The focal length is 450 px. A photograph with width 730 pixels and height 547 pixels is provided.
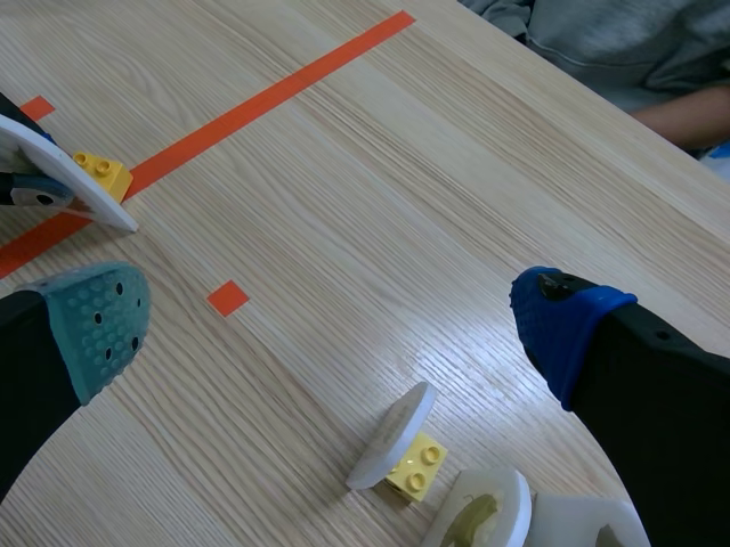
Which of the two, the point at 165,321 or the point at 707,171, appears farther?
the point at 707,171

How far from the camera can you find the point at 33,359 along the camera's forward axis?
0.079 metres

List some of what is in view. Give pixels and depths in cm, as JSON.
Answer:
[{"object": "yellow block", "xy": [419, 466], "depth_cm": 24.2}]

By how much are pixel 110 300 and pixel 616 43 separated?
0.690 metres

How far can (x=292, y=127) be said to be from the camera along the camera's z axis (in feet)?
1.188

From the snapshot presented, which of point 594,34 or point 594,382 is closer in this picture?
point 594,382

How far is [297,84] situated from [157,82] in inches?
4.46

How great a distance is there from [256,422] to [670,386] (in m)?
0.233

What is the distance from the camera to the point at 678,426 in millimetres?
68

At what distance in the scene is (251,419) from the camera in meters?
0.259

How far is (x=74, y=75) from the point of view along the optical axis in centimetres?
35.3

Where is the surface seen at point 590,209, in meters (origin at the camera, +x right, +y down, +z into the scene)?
(0.183, -0.052, 0.371)

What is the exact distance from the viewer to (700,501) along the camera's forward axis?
65 mm

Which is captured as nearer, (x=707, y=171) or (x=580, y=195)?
(x=580, y=195)

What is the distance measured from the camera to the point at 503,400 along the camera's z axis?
287mm

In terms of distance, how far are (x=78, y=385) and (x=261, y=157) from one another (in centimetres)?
27.9

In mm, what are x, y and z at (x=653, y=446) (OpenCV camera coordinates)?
(47, 29, 73)

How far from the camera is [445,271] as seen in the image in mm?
323
